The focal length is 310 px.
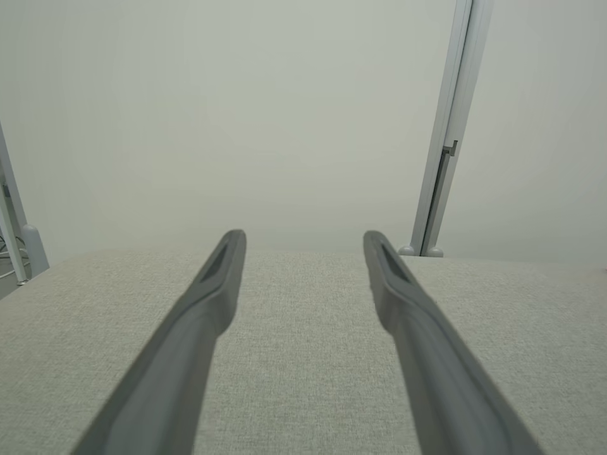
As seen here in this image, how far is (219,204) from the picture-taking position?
76.1cm

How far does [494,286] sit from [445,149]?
395 millimetres

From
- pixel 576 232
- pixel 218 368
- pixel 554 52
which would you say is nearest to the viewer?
pixel 218 368

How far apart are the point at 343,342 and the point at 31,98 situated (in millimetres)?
857

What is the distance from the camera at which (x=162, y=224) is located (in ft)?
2.616

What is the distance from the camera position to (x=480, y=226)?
74.0 centimetres

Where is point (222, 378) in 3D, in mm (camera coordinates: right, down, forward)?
(-64, 121, 254)

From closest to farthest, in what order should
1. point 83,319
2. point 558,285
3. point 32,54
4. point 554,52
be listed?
point 83,319 → point 558,285 → point 554,52 → point 32,54

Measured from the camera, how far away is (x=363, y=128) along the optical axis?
2.166 feet

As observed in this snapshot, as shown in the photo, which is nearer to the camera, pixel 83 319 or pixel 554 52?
pixel 83 319

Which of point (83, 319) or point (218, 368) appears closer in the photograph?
point (218, 368)

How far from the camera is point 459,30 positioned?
22.41 inches

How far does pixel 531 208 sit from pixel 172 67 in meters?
0.867

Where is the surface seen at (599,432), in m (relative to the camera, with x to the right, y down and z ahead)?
(0.214, 0.150, 0.210)

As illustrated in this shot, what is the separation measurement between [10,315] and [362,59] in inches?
26.37

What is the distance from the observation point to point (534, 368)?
10.28 inches

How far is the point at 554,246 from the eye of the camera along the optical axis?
747 millimetres

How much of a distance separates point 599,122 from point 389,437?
0.797 m

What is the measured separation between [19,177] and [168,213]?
0.386 metres

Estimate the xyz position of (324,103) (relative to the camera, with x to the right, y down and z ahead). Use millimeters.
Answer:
(46, -263, 645)

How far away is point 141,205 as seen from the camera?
77.8cm

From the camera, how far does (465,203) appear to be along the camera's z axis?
2.354ft

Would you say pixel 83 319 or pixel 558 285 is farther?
pixel 558 285
